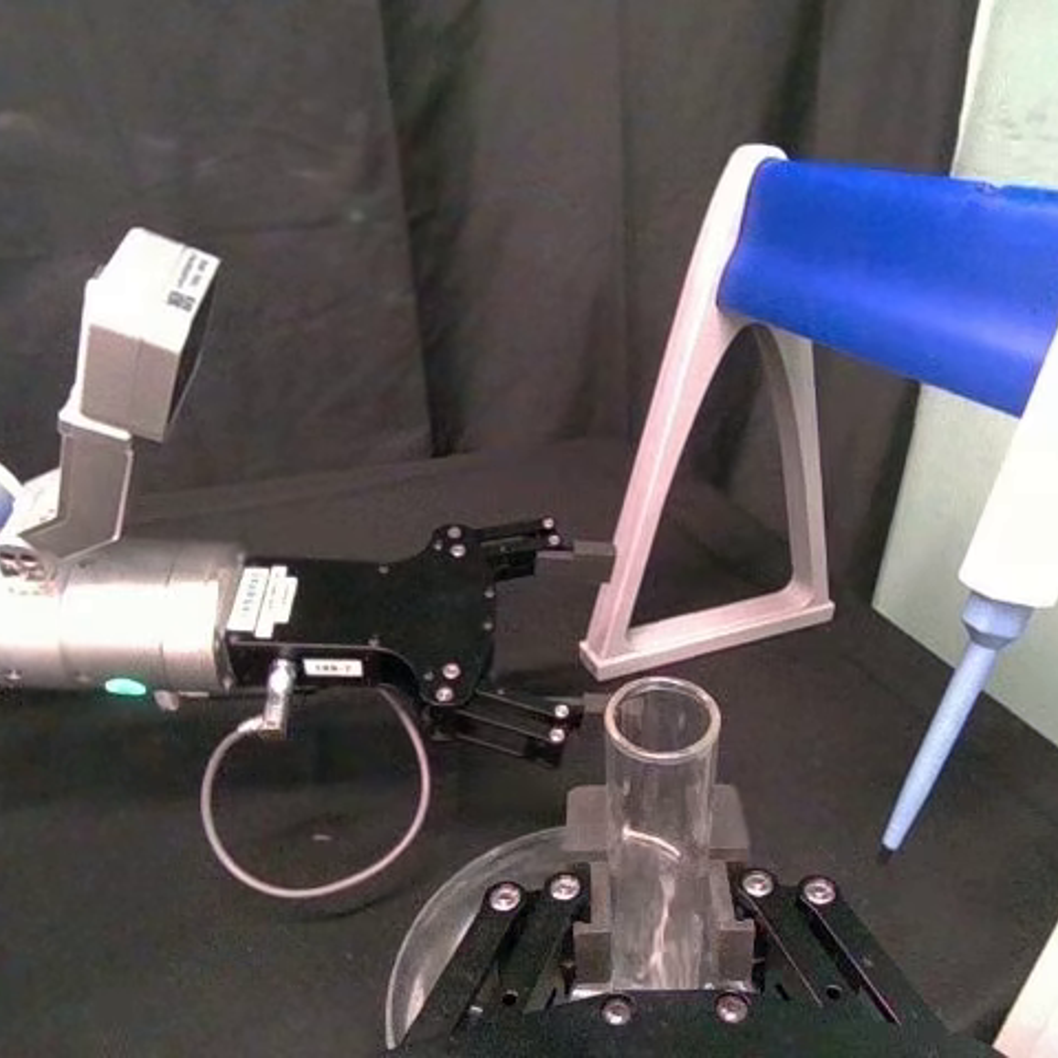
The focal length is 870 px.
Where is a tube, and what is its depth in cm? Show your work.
Pixel: (660, 721)
Edges: (609, 833), (710, 833)
Apparent span = 710 - 609 = 101 px
Actual span ~ 1.6 cm
Distance = focal length * actual span / apparent span = 870 * 1.6 / 101 = 13.8 cm
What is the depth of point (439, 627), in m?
0.325
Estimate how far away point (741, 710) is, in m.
0.470
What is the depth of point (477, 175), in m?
0.689
